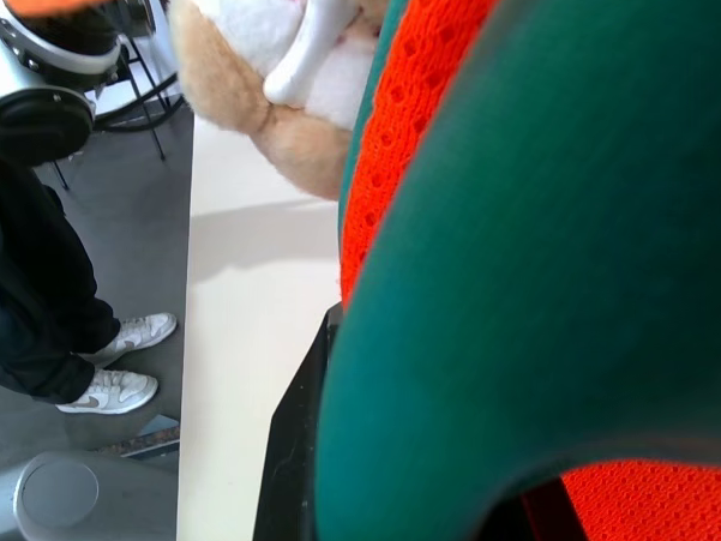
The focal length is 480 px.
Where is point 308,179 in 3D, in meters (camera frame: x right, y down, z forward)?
(-0.012, -0.020, 0.105)

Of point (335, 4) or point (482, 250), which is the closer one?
point (482, 250)

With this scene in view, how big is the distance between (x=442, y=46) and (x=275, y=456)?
0.060 meters

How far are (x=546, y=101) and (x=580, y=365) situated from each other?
0.086 feet

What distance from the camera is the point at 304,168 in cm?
10.2

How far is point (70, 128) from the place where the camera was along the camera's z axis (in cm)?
28.2

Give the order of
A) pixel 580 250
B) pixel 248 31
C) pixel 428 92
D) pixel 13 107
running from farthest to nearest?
1. pixel 13 107
2. pixel 248 31
3. pixel 428 92
4. pixel 580 250

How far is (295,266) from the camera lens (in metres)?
0.362

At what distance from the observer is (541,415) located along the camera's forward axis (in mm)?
51

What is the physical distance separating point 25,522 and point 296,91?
1.172 feet

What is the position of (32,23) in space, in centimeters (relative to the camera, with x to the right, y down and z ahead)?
(-17.3, -13.1, 24.0)

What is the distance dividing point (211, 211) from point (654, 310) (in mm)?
423

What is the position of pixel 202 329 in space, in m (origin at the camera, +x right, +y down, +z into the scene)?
(-0.113, 0.042, 0.334)

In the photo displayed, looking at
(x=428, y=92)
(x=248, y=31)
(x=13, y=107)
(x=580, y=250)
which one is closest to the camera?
(x=580, y=250)

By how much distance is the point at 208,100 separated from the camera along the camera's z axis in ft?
0.309

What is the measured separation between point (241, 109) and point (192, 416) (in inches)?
9.56

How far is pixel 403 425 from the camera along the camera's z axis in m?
0.053

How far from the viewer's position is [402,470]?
5.4 centimetres

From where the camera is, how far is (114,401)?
1.270 m

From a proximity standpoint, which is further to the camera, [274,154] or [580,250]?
[274,154]

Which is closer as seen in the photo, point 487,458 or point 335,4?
point 487,458

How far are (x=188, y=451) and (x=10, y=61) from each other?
240 millimetres

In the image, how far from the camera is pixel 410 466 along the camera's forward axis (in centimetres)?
5.3
